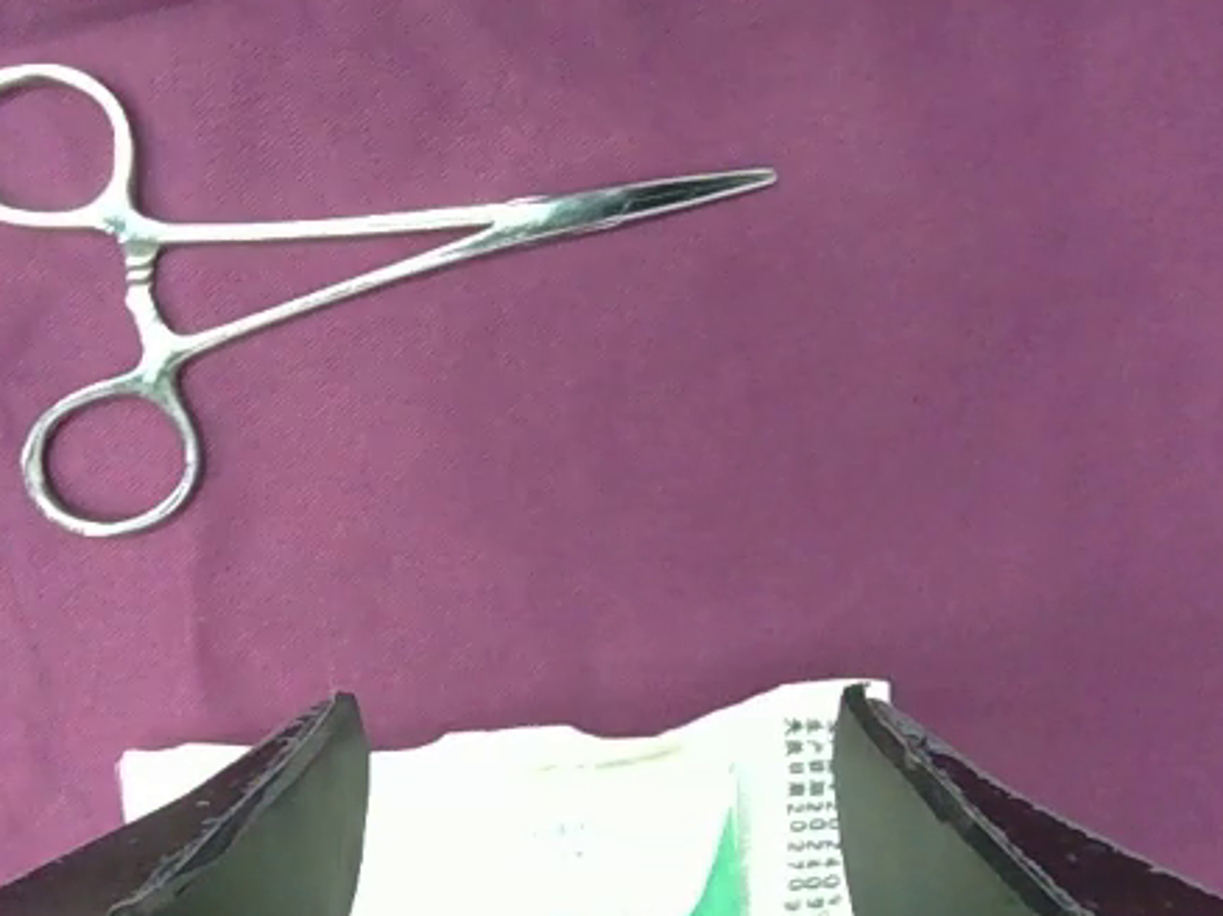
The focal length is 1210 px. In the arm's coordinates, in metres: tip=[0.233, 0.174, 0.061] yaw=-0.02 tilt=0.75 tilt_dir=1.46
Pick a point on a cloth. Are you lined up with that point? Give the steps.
Cloth: pixel (1204, 409)
Going straight down, the gripper lands at: (575, 643)
Offset right in the picture ≈ 0.105 m
Offset up in the picture ≈ 0.039 m
Picture right, in the arm's axes = (cos(yaw), sin(yaw)) = (cos(-0.02), sin(-0.02)) = (1.000, -0.020)
Picture up, in the arm's axes = (-sin(yaw), cos(yaw)) = (0.020, 1.000)
Move = offset right × picture right + offset up × picture up = 0.105 × (1.000, -0.020) + 0.039 × (0.020, 1.000) = (0.106, 0.037) m
New position = tip + move = (0.233, 0.174) + (0.106, 0.037) = (0.339, 0.211) m
Distance to move = √(0.106² + 0.037²) = 0.112 m
Lined up (within 0.02 m)? 0.112 ≥ 0.02, so no
